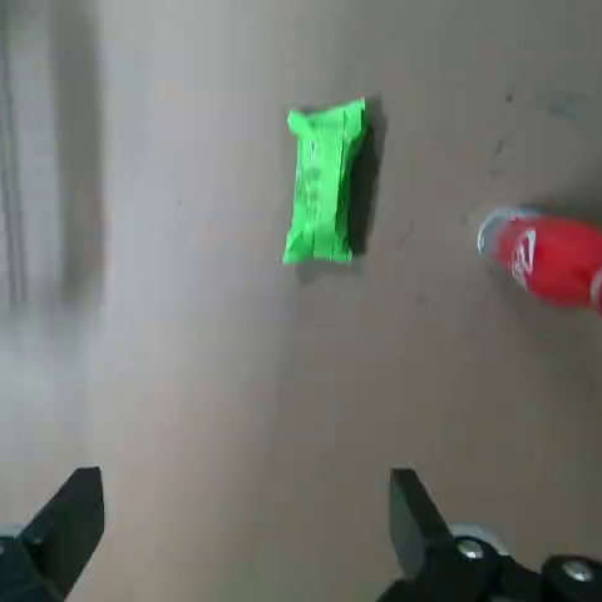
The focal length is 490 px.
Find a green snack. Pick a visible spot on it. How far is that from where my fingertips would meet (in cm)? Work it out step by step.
Where the fingertips would meet: at (249, 473), depth: about 15.6 cm
Green snack: at (329, 134), depth: about 35.7 cm
Ahead = object depth - fingertip depth = 35.7 - 15.6 = 20.1 cm
Right of the fingertips: about 4.7 cm
Down from the fingertips: about -17.9 cm
Distance = sqrt(ahead^2 + right^2 + down^2) = sqrt(20.1^2 + 4.7^2 + (-17.9)^2) = 27.3 cm
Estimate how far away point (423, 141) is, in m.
0.382
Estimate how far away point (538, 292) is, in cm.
30.0
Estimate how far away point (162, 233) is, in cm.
42.8
